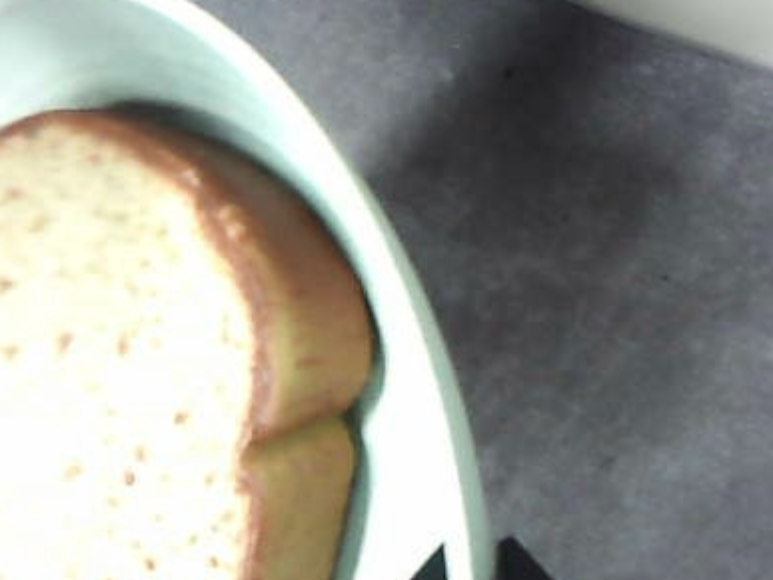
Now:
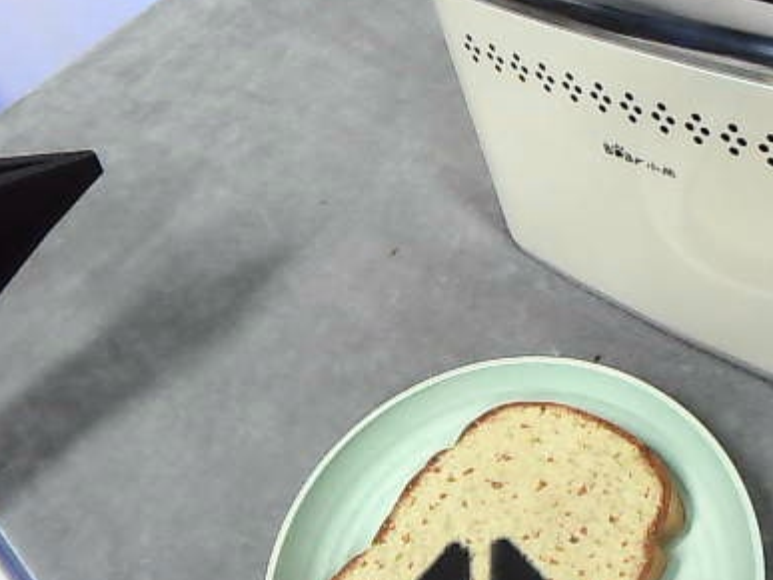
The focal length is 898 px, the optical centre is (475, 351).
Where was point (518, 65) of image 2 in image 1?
out of view
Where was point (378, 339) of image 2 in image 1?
hidden
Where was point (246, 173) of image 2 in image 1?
out of view
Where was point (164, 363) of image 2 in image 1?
out of view
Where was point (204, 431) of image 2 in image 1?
hidden
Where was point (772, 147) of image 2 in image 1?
out of view
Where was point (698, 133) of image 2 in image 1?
out of view
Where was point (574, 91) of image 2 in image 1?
out of view
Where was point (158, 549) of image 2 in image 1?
out of view
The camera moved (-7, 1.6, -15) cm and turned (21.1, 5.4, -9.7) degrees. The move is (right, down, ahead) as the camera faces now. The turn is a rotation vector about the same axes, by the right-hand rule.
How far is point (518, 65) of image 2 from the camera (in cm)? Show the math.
Same point in image 1: out of view, so can't triangulate
Depth by eye ≈ 34.1 cm
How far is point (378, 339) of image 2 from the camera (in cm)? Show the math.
Same point in image 1: hidden, so can't triangulate
Depth by eye ≈ 47.9 cm
